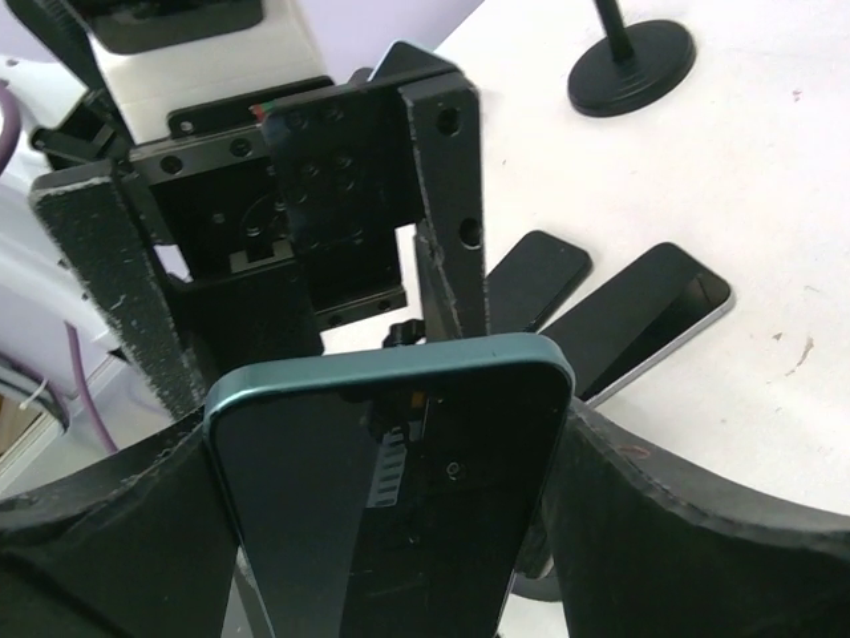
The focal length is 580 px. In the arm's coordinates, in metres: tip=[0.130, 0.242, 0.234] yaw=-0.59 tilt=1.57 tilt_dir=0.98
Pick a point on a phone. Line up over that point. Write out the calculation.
Phone: at (383, 445)
Going straight down, the gripper lands at: (637, 590)
Gap right in the picture ≈ 0.010 m (measured in the arm's xy plane; from this camera angle, the point appears left of the landing spot)
Gap up in the picture ≈ -0.028 m (measured in the arm's xy plane; from this camera angle, the point appears above the landing spot)
Picture right, in the arm's axes = (cos(yaw), sin(yaw)) = (cos(-0.59), sin(-0.59)) = (0.831, -0.556)
Picture up, in the arm's axes = (-sin(yaw), cos(yaw)) = (0.556, 0.831)
Move = gap right × picture right + gap up × picture up = 0.010 × (0.831, -0.556) + (-0.028) × (0.556, 0.831) = (-0.007, -0.029) m
Target = tip + move = (0.130, 0.242) + (-0.007, -0.029) = (0.123, 0.213) m
Length of the move = √((-0.007)² + (-0.029)²) = 0.030 m
Already lined up (within 0.02 m)? 0.030 ≥ 0.02, so no
